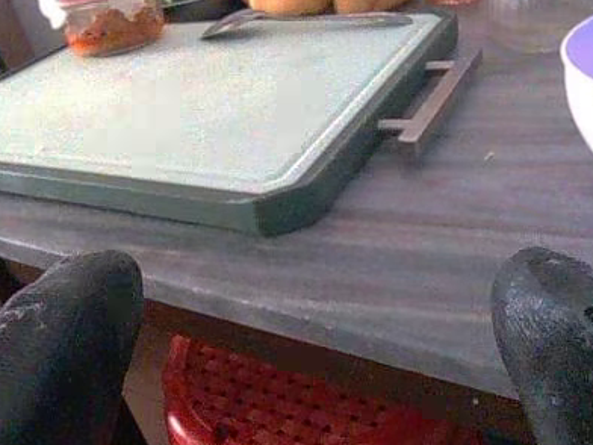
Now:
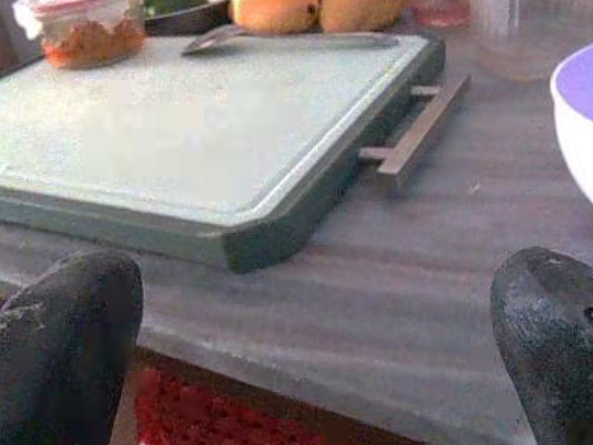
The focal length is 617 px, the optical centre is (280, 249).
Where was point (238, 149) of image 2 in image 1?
[262, 124]
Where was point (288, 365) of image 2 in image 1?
[319, 316]
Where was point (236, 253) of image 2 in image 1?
[265, 219]
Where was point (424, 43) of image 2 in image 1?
[437, 20]
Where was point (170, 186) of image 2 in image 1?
[199, 160]
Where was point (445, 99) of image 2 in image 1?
[458, 72]
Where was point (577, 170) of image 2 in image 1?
[587, 132]
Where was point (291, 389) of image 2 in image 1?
[322, 339]
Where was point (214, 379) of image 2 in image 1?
[248, 335]
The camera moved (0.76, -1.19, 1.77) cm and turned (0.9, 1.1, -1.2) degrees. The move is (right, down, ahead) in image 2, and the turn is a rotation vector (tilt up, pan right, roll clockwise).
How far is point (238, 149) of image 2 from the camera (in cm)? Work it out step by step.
In image 1: (262, 124)
Lens distortion: small
With the camera's turn undone = (262, 124) rotated by (-0.9, -1.1, 1.2) degrees = (253, 134)
Disparity in x = 253 - 238 = 15 px
Pixels from centre = 253 - 280 = -27 px
Depth = (focal length * move right - pixels from centre * move ahead) / disparity = (617 * 0.76 - (-27) * 1.77) / 15 = (468.92 - (-47.79)) / 15 = 516.71 / 15 = 34.4 cm
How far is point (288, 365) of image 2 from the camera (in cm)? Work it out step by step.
In image 1: (319, 316)
Lens distortion: small
With the camera's turn undone = (319, 316) rotated by (-0.9, -1.1, 1.2) degrees = (306, 326)
Disparity in y = 326 - 365 = -39 px
Pixels from centre = 326 - 249 = 77 px
Depth = (focal length * move down - pixels from centre * move ahead) / disparity = (617 * (-1.19) - 77 * 1.77) / (-39) = (-734.23 - 136.29) / (-39) = -870.52 / (-39) = 22.3 cm
